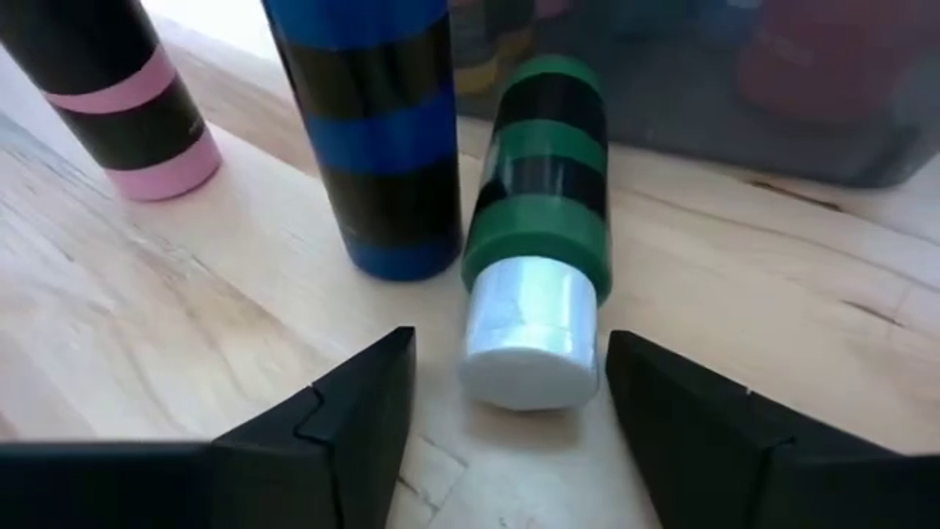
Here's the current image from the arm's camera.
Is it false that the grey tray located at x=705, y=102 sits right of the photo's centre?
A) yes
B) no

B

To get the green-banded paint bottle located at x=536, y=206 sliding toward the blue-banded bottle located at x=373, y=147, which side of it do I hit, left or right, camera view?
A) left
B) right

B

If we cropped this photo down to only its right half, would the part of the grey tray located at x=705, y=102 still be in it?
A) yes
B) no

A

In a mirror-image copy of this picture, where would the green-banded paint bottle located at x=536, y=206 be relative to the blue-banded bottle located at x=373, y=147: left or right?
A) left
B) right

A

